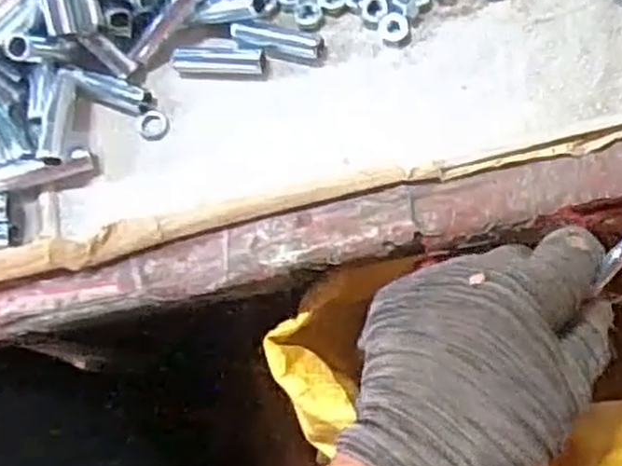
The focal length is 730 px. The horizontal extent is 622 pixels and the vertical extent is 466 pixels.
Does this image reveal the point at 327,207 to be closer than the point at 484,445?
No

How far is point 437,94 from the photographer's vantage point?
33.8 centimetres

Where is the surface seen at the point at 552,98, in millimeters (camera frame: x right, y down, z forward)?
(114, -63, 323)

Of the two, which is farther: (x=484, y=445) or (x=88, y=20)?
(x=88, y=20)

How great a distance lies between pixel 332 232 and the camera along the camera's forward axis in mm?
332

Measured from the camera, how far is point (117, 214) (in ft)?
1.163

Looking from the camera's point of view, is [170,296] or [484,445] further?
[170,296]

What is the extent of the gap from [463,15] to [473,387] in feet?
0.602

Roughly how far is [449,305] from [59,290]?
0.178m

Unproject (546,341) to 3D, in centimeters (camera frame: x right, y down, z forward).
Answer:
(8.6, 3.9, 25.7)

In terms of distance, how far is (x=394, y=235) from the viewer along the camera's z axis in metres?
0.326

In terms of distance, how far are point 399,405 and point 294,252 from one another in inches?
3.61

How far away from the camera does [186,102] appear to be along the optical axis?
36.1cm

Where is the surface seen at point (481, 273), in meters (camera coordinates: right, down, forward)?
(0.064, 0.015, 0.267)

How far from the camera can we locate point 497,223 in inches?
12.60

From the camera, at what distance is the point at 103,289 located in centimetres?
34.6

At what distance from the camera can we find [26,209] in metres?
0.355

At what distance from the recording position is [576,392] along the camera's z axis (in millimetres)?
265

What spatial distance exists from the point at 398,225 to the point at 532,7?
0.127 meters

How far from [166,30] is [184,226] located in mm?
96

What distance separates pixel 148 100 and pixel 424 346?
0.180 m
